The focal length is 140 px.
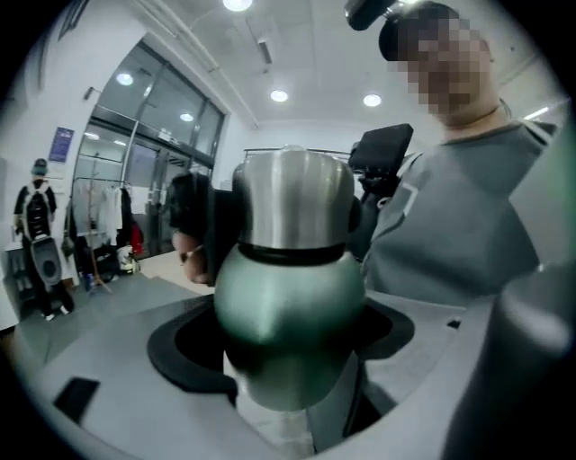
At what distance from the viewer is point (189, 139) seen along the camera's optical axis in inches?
111.57

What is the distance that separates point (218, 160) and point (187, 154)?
1130 millimetres

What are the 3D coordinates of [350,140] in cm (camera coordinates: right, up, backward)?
(240.9, 328.2, -429.9)

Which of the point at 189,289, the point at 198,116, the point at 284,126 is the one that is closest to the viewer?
the point at 189,289

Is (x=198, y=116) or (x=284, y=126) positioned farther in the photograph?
(x=284, y=126)

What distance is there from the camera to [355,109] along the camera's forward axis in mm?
3507

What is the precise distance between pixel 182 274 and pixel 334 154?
5592mm

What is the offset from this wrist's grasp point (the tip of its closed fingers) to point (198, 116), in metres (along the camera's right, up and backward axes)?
(-2.497, 3.250, -2.711)

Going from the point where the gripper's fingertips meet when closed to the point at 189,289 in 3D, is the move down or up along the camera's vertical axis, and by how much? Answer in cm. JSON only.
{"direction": "down", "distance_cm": 87.4}

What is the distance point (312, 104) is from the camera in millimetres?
3741

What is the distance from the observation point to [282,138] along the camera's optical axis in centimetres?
479.3

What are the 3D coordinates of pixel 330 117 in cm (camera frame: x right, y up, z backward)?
(169.1, 420.8, -417.6)

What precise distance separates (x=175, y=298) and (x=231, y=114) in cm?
537.0

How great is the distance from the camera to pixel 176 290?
1.584 m

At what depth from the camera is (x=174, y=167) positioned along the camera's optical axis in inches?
101.89

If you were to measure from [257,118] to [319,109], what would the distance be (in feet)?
8.136

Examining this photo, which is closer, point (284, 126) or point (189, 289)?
point (189, 289)

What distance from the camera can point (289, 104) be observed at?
3.869m

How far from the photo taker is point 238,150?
460.4cm

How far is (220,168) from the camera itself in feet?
12.897

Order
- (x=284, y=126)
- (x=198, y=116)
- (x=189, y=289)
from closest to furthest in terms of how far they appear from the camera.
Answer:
(x=189, y=289), (x=198, y=116), (x=284, y=126)

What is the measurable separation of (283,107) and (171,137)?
3.917 metres

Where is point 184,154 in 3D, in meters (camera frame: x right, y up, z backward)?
(-2.594, 1.889, -2.783)

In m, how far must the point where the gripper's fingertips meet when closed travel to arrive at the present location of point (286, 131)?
6.037

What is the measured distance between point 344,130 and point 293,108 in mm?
2059
